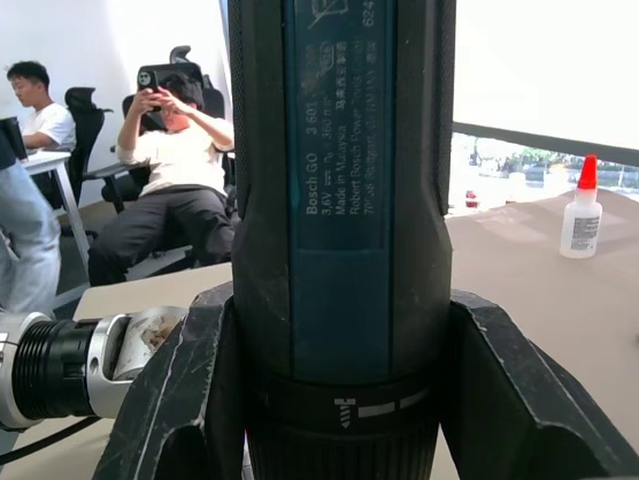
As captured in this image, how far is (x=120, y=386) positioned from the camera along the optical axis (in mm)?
244

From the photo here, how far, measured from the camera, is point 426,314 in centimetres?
7.1

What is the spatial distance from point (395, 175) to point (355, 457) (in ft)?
0.149

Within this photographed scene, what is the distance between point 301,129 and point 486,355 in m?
0.042

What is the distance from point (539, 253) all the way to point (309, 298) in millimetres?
568

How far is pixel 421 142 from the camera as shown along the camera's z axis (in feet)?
0.212

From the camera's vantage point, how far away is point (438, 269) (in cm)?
7.0

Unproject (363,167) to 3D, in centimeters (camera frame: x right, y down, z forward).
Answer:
(0.6, -1.0, 6.3)

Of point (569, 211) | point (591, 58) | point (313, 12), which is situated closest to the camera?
point (313, 12)

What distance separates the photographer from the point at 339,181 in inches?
2.50

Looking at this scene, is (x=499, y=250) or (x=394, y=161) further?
(x=499, y=250)

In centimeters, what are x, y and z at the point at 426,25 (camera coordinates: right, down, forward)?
(1.5, -2.9, 6.2)

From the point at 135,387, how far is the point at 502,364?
2.02 inches

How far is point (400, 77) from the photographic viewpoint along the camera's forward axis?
62 millimetres

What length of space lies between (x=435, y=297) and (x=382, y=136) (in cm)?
2.7

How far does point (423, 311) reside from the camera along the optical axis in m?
0.071

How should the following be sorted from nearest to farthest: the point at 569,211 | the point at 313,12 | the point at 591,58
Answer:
1. the point at 313,12
2. the point at 569,211
3. the point at 591,58

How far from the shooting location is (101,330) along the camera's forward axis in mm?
251

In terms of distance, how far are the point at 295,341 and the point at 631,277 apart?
0.546m

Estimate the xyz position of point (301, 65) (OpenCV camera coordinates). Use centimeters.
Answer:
(-0.2, -2.4, 6.1)

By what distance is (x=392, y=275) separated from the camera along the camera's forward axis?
67 millimetres

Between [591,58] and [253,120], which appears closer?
[253,120]
